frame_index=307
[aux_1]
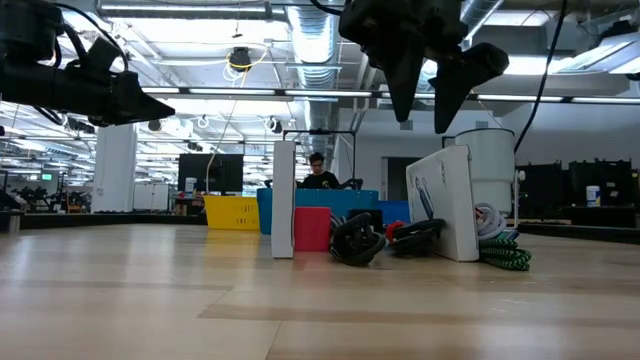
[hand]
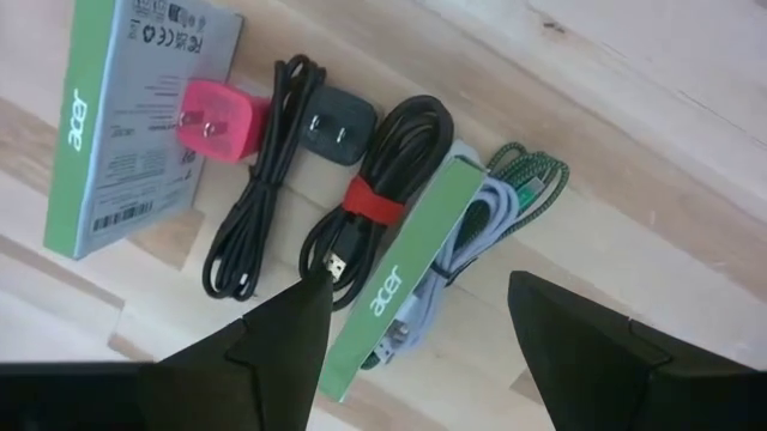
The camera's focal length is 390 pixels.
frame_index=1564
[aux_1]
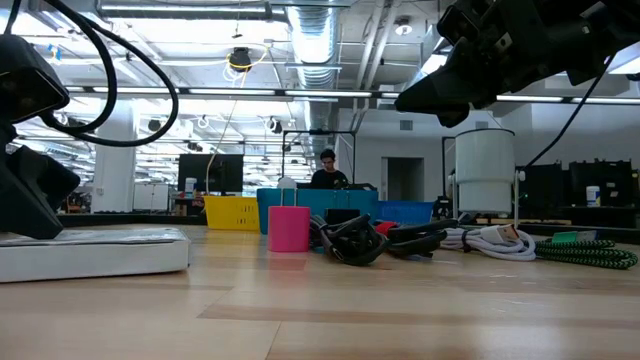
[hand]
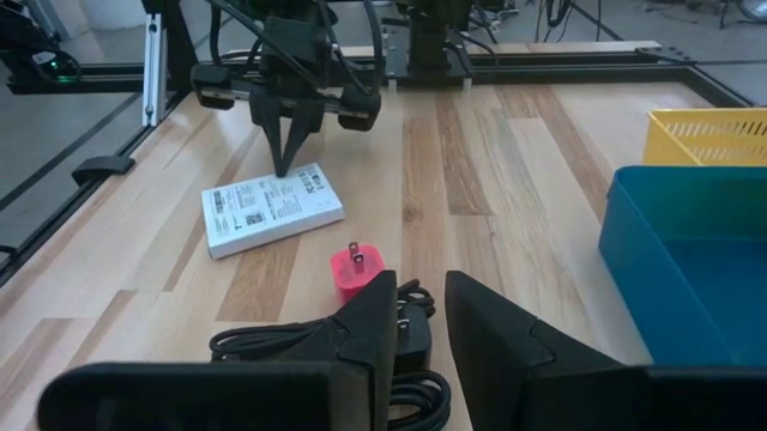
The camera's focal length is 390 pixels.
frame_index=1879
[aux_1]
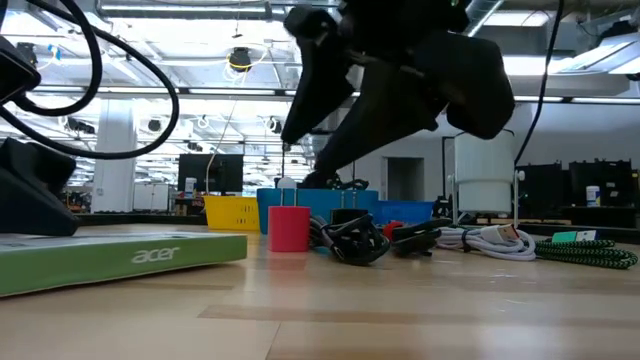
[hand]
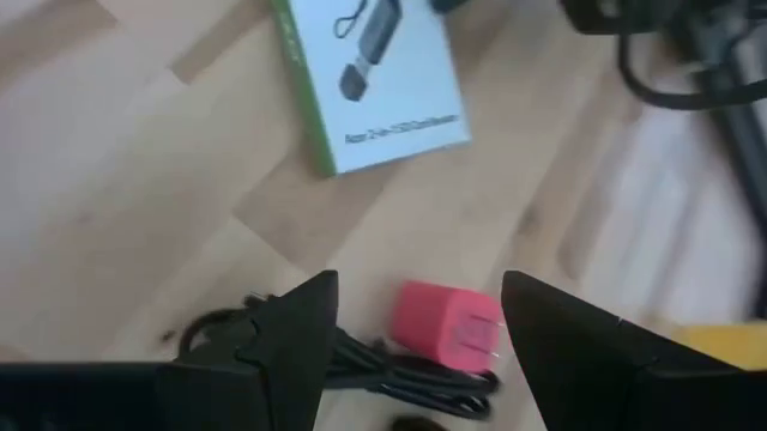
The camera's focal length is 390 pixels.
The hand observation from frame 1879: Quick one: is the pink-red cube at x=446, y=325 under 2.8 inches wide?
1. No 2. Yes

2

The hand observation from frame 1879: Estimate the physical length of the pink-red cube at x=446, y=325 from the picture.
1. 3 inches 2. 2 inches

2

